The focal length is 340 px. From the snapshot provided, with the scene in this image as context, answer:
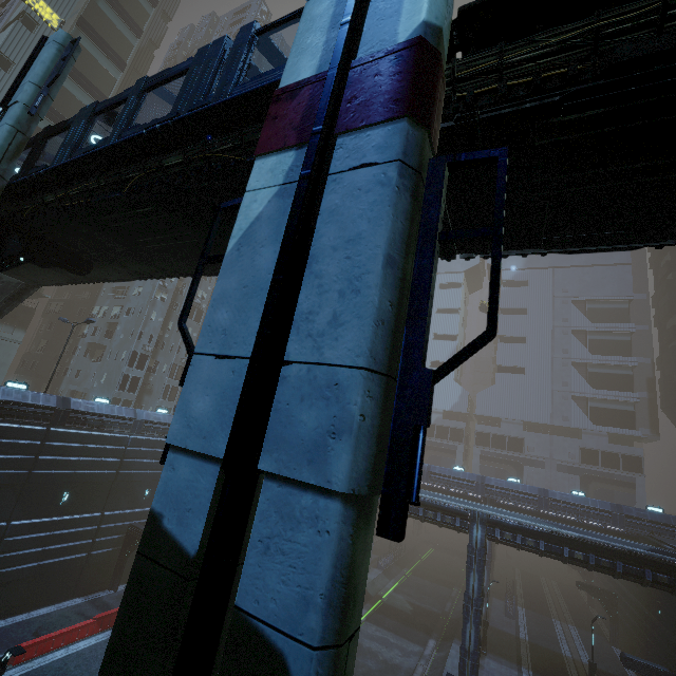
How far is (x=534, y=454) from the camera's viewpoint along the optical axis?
5753 centimetres

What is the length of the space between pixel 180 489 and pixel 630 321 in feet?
257

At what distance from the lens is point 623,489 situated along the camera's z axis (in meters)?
51.3

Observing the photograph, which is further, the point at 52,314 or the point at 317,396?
the point at 52,314

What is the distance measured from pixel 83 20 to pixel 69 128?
1715 inches

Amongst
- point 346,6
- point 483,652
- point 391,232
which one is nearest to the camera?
point 391,232

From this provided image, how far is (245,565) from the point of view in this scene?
2518mm

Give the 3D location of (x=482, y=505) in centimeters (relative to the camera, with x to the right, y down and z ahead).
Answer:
(1162, 1349, 2723)

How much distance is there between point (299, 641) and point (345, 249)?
292 centimetres

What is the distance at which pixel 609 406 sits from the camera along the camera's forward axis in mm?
55781

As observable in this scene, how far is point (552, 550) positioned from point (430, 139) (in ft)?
90.7

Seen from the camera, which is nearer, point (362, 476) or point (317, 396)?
point (362, 476)

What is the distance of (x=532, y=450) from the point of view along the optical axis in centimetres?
5781

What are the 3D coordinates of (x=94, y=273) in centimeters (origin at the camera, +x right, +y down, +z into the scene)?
(-1137, -303, 1579)

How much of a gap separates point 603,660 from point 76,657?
1719 inches

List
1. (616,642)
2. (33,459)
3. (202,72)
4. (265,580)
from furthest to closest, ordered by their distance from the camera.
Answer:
(616,642) > (33,459) > (202,72) > (265,580)

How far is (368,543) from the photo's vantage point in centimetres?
257

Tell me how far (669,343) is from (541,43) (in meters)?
74.9

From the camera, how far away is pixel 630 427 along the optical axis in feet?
177

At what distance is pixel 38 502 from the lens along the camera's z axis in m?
23.2

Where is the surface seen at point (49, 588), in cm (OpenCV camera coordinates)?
(-2050, 1780, 2398)

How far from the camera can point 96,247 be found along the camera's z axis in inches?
509
